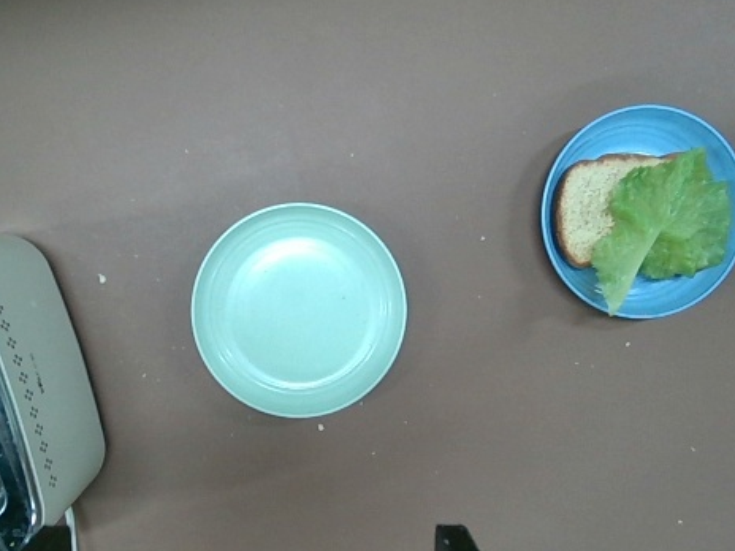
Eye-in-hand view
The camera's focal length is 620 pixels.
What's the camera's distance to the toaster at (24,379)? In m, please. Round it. Its depth is about 0.44 m.
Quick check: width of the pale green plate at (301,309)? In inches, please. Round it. My estimate is 8 in.
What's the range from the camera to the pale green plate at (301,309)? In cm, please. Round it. I'd say 58 cm.
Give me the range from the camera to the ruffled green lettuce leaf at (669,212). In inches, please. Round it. 21 in, roughly.
